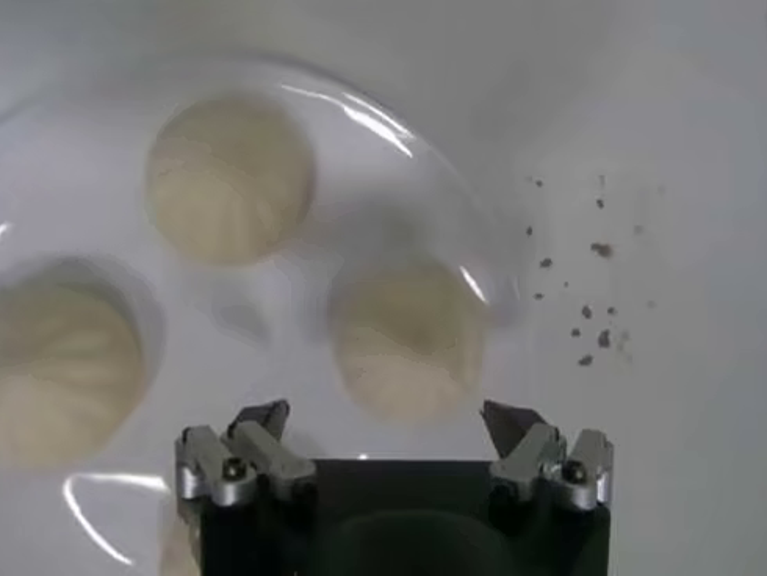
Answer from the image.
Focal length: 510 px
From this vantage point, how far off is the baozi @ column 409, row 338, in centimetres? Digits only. 28
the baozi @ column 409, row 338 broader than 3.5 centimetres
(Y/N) Y
